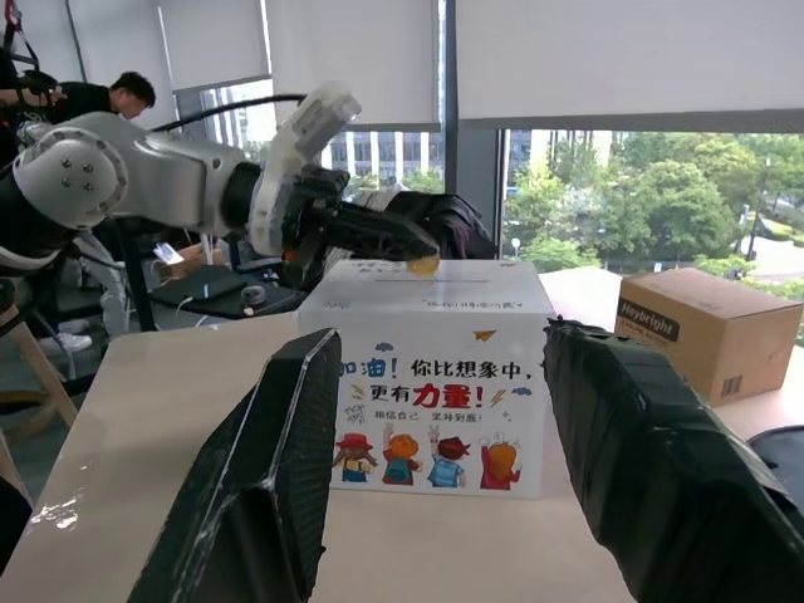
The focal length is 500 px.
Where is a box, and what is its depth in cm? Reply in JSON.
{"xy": [442, 405], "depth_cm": 33.1}
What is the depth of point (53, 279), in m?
0.362
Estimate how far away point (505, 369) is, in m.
0.316
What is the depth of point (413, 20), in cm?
112.9
